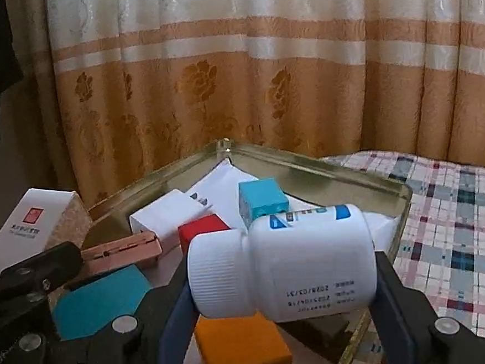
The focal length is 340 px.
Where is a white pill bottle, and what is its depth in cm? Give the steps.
Pixel: (302, 264)
Opposite edges: (274, 215), (290, 320)
Apparent span = sqrt((290 - 274)^2 + (320 - 215)^2) = 106 px
Real span: about 3.2 cm
Depth = focal length * real span / apparent span = 340 * 3.2 / 106 = 10.3 cm
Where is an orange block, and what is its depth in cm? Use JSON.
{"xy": [246, 356], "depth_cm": 13.4}
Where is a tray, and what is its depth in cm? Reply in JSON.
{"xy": [317, 181], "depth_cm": 31.6}
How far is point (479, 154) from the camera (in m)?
0.417
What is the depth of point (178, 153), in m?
0.664
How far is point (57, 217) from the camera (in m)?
0.145
